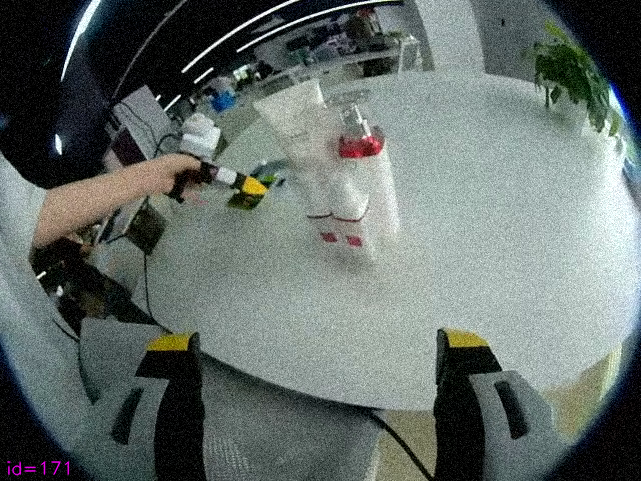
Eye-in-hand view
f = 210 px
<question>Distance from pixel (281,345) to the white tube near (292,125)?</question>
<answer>about 0.222 meters</answer>
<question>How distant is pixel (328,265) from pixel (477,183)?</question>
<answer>about 0.246 meters</answer>
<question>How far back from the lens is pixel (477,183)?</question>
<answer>about 0.235 meters</answer>
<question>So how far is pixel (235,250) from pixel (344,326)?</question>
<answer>about 0.229 meters</answer>
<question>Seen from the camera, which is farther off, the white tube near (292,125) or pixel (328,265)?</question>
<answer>pixel (328,265)</answer>
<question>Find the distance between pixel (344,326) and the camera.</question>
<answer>about 0.203 meters</answer>
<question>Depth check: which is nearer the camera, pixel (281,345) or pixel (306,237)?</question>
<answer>pixel (281,345)</answer>
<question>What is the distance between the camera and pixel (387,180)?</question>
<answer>about 0.179 meters</answer>
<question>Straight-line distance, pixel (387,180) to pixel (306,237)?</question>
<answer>about 0.149 meters</answer>
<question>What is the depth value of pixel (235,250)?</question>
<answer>about 0.344 meters</answer>
